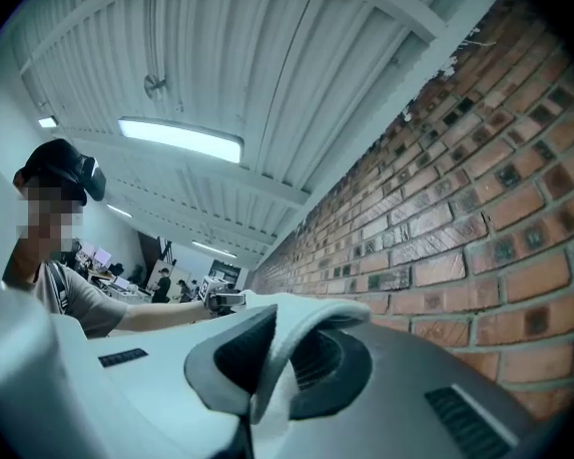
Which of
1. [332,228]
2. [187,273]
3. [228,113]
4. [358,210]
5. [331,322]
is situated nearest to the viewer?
[331,322]

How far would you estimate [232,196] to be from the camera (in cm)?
205.2

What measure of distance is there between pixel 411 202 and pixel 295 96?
3.312 ft

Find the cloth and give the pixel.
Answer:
[297, 323]

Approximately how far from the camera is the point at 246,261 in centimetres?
405.2

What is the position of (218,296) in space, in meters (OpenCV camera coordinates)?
(-0.176, 0.174, 0.354)

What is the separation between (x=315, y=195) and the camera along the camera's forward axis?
1222 millimetres

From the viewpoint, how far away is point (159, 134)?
0.78 m

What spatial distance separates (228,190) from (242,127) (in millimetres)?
995

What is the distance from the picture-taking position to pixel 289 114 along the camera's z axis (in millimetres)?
965

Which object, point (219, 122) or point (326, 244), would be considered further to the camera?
point (219, 122)

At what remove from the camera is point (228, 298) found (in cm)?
34.0

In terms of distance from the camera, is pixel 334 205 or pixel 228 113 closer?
pixel 334 205

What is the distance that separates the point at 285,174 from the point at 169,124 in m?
1.11

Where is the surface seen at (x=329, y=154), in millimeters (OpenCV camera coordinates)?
(364, -638, 1203)

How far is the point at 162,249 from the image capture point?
522.2cm

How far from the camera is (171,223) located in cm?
355.7

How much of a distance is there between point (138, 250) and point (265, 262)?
5.83 meters
